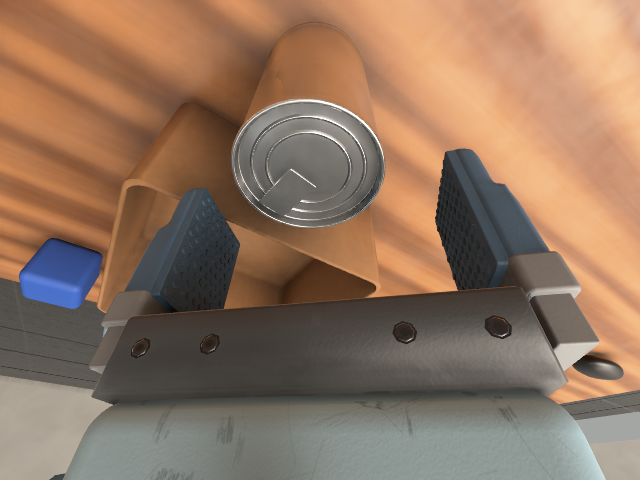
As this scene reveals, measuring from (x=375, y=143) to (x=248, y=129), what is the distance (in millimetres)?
47

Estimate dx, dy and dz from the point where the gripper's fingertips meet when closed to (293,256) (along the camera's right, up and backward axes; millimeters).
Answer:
(-30, -33, -178)

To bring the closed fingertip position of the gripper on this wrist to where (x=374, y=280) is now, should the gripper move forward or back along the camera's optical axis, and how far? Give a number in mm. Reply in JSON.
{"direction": "forward", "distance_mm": 63}

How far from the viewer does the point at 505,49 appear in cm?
16.7

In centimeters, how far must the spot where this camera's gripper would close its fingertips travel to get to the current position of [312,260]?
17.9

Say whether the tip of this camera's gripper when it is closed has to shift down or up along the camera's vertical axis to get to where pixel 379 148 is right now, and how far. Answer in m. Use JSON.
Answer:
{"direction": "up", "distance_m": 0.018}

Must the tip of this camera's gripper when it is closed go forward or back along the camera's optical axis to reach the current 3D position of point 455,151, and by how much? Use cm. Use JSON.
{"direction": "back", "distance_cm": 2.3}

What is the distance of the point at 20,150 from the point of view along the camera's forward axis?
0.22 metres

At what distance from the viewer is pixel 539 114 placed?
7.63 inches

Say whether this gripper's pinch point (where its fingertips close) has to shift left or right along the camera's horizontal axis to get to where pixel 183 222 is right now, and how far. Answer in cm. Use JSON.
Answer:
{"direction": "left", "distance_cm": 5.4}

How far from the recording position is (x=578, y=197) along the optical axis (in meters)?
0.24

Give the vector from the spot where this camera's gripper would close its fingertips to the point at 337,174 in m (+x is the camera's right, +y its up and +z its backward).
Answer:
(0.005, 0.012, 0.007)

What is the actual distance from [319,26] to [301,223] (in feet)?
0.35

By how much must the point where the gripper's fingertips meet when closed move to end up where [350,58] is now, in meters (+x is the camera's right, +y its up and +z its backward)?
(0.012, 0.071, -0.010)

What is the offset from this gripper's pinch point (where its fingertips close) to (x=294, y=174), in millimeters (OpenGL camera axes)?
(-13, 11, 9)

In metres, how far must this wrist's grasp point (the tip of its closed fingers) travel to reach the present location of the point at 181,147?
0.09

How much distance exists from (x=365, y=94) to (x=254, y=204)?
0.221 ft

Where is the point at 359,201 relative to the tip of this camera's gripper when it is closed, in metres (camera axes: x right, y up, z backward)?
(0.015, 0.002, -0.003)

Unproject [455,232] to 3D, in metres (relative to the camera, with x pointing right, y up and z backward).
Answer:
(0.048, 0.003, -0.106)

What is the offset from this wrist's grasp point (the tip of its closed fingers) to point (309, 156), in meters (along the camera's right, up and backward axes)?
(-0.007, 0.017, 0.013)
